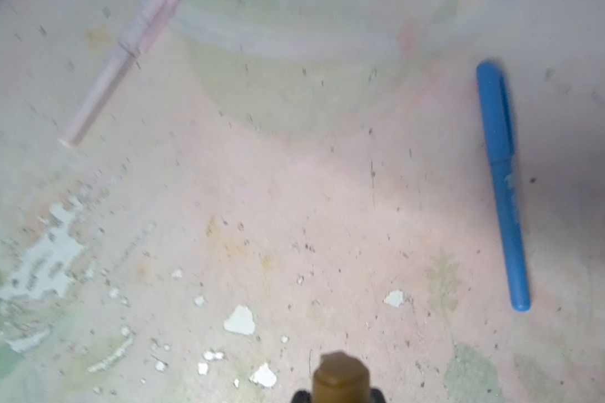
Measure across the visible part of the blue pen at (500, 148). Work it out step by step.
True size ≈ 14.0 cm
Opposite edges: (489, 60), (523, 311)
Size in pixels = √((523 − 489)² + (311 − 60)²) = 253 px
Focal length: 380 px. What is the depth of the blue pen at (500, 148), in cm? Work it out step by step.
Distance from the camera = focal length × true size / size in pixels = 380 × 14.0 / 253 = 21.0 cm
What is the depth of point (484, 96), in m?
0.23
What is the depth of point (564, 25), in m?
0.23
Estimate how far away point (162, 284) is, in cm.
25.6
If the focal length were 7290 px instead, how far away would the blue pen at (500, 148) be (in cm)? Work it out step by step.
Distance from the camera = focal length × true size / size in pixels = 7290 × 14.0 / 253 = 403.4 cm
